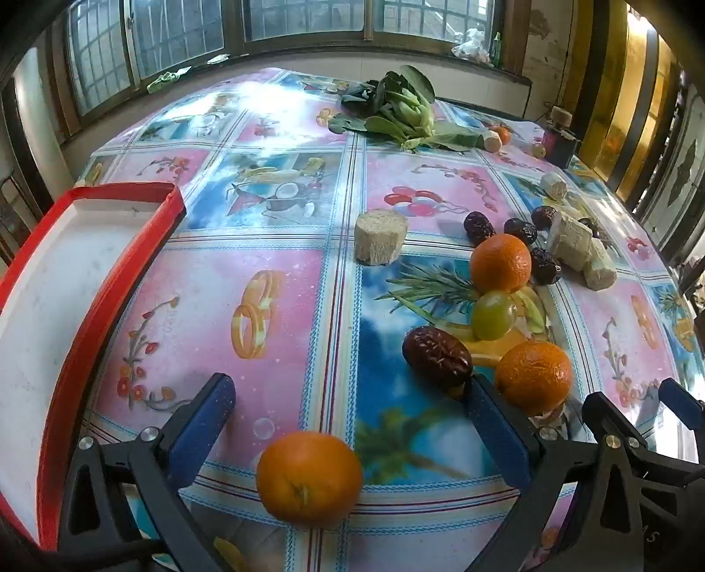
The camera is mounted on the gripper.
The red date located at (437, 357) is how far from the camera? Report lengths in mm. 97 mm.
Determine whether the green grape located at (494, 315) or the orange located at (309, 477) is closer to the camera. The orange.
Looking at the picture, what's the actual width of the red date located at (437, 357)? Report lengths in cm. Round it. 2 cm.
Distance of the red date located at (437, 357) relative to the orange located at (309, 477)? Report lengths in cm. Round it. 6 cm.
